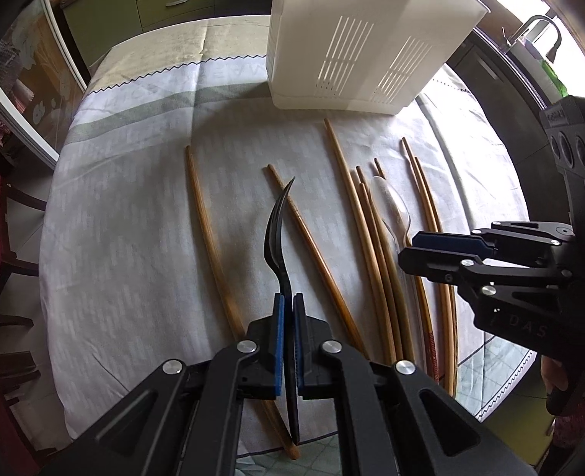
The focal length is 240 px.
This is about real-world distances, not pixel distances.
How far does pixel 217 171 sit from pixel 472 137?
0.32 metres

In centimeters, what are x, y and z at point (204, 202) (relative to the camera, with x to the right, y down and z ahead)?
(-5.8, -2.4, 14.8)

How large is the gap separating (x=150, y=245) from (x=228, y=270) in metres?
0.06

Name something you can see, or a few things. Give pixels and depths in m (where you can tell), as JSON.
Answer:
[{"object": "white tablecloth", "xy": [136, 222], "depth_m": 0.135}, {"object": "black plastic fork", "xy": [275, 226], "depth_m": 0.130}, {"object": "chair", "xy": [6, 238]}, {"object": "white slotted utensil holder", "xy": [358, 50], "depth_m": 0.119}]

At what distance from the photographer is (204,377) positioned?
0.218 ft

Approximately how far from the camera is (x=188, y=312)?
12.9 cm

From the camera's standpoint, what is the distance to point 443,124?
21.8cm

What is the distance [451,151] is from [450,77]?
9.10 inches

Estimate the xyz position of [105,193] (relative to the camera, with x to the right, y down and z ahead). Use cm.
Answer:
(-14.1, -3.5, 13.5)

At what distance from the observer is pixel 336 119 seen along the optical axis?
0.18 m

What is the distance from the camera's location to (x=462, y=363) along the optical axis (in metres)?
0.15

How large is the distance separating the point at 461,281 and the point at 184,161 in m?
0.19

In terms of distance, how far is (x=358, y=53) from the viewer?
0.12 m

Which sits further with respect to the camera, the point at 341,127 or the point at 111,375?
the point at 341,127

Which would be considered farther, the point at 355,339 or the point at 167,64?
the point at 167,64

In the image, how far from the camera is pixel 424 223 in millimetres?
174

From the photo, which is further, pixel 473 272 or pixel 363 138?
pixel 363 138

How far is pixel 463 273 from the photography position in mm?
95
